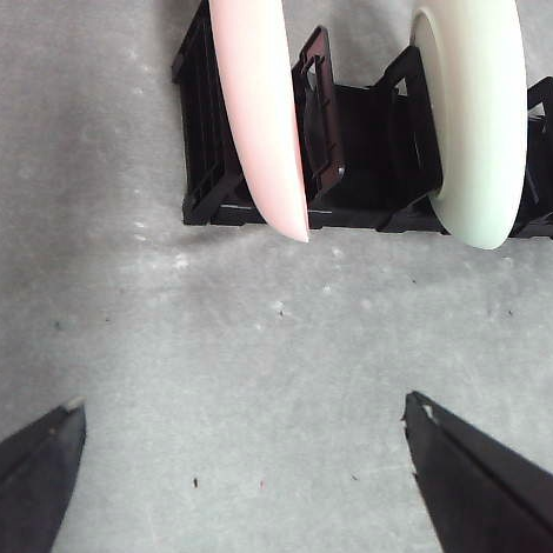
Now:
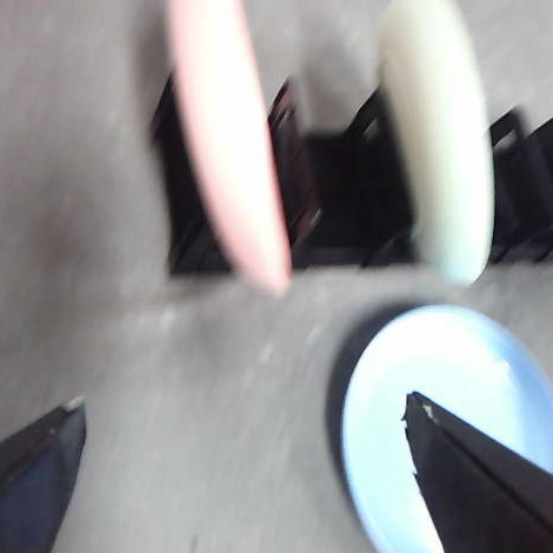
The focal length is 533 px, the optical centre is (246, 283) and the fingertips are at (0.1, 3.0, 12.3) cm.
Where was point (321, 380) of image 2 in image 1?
[331, 337]
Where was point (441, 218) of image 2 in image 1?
[465, 186]
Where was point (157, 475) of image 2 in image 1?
[162, 417]
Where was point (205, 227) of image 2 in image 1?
[227, 171]
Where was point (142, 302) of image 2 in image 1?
[155, 247]
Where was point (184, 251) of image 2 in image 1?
[201, 197]
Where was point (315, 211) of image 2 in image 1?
[338, 167]
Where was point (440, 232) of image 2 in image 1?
[463, 201]
